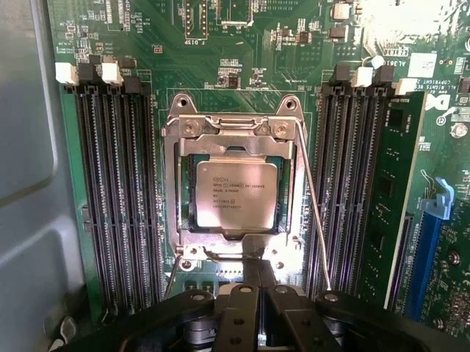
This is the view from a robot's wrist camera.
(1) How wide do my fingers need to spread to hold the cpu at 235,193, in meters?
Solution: 0.045
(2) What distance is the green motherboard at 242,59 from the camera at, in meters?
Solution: 0.145
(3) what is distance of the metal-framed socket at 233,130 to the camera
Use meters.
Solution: 0.147
